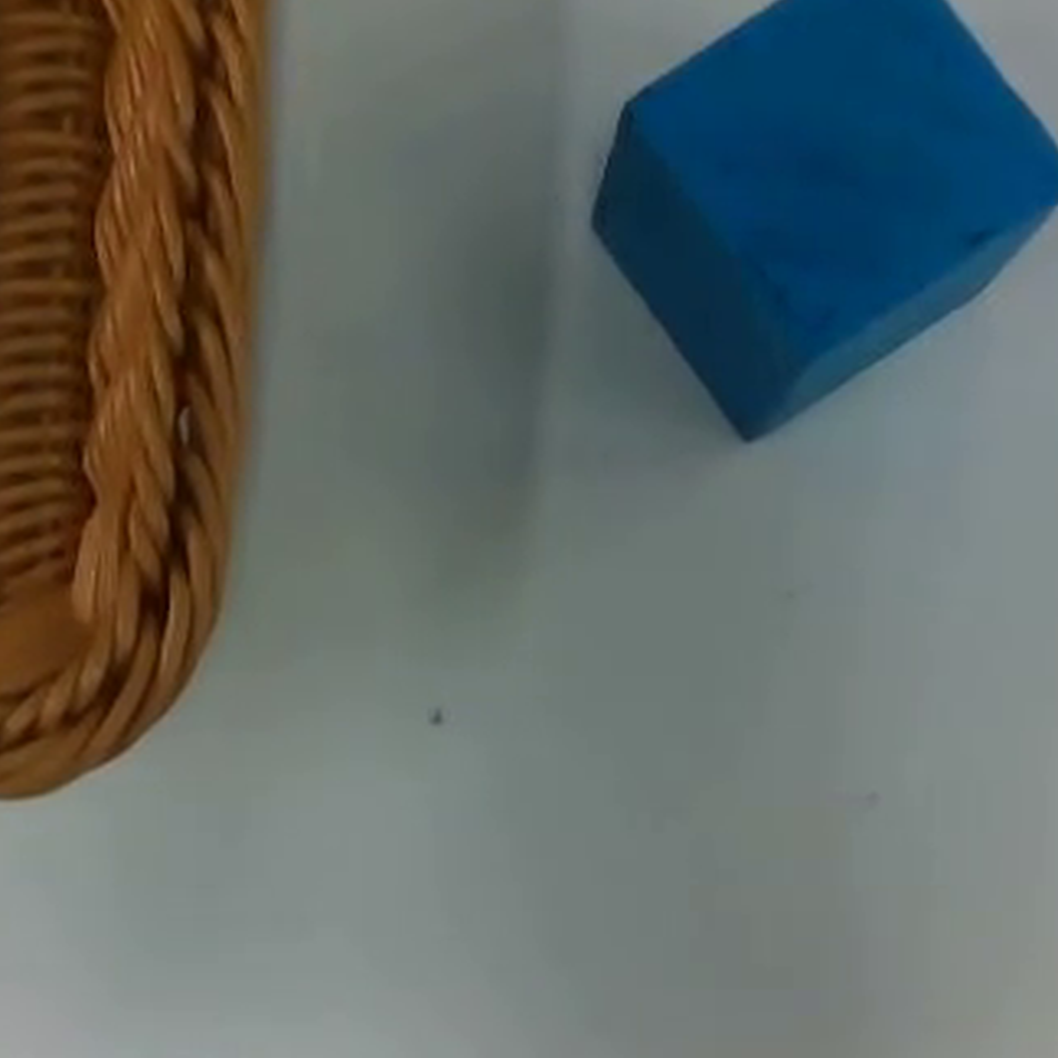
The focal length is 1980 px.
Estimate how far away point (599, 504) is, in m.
0.347
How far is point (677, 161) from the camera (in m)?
0.305
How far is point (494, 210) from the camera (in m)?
0.355
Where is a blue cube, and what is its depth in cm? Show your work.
Pixel: (837, 184)
Opposite edges: (644, 302), (995, 68)
Apparent size = √((995 − 644)² + (302 − 68)²) = 422 px
Physical size ≈ 6.7 cm
Distance = focal length × physical size / apparent size = 1980 × 6.7 / 422 = 31.4 cm
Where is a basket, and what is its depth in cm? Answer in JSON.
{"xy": [155, 331], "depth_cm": 29.0}
